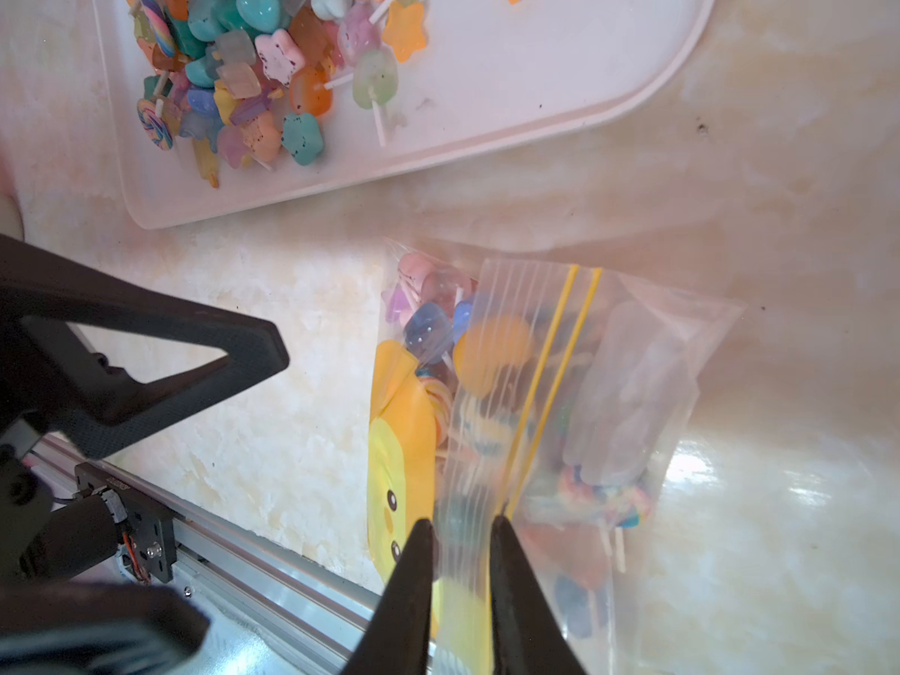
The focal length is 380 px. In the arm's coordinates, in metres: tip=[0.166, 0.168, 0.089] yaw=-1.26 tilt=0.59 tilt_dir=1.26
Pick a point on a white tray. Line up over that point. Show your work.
White tray: at (538, 68)
Where the gripper would land: (547, 429)
Error right in the picture ≈ -0.007 m
Error up in the picture ≈ 0.135 m
Picture right, in the arm's axes = (cos(yaw), sin(yaw)) = (cos(-1.26), sin(-1.26)) = (0.306, -0.952)
Picture up, in the arm's axes = (-sin(yaw), cos(yaw)) = (0.952, 0.306)
Move = error right × picture right + error up × picture up = -0.007 × (0.306, -0.952) + 0.135 × (0.952, 0.306) = (0.126, 0.048) m
Target = tip + move = (0.166, 0.168) + (0.126, 0.048) = (0.292, 0.216) m
Length of the move = √(0.126² + 0.048²) = 0.135 m
Lined up already (within 0.02 m)? 0.135 ≥ 0.02, so no
